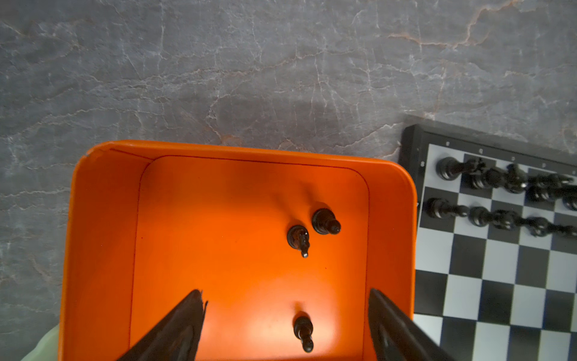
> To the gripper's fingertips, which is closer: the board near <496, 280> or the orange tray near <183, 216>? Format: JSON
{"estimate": "orange tray"}
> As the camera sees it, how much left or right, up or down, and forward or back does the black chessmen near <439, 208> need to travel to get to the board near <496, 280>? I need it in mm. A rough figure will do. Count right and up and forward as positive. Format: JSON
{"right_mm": 56, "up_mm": -58, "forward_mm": 11}
